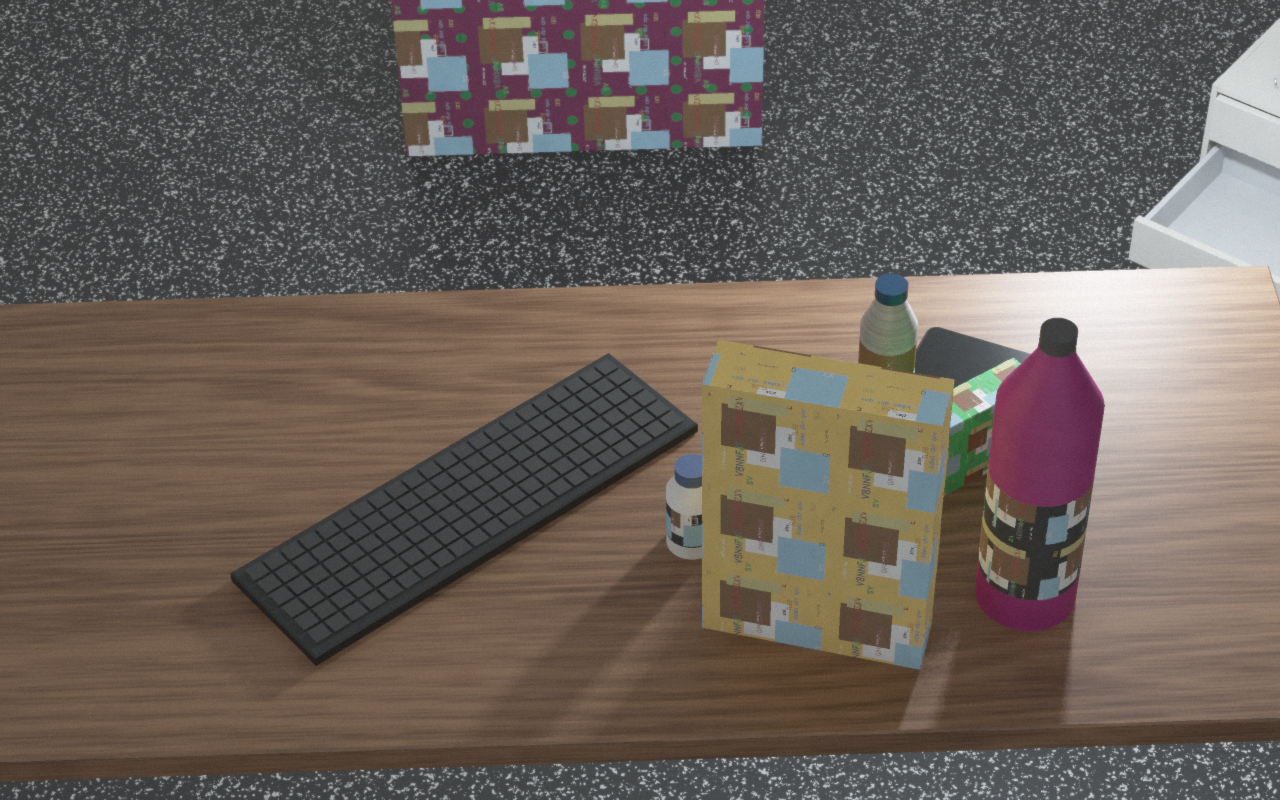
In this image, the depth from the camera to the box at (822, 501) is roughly 2.1 m.
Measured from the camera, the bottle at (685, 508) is 2.2 m away.
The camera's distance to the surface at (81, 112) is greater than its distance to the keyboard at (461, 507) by 1.9 m.
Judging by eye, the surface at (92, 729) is 2.2 m from the camera.
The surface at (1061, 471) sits 2.1 m from the camera.
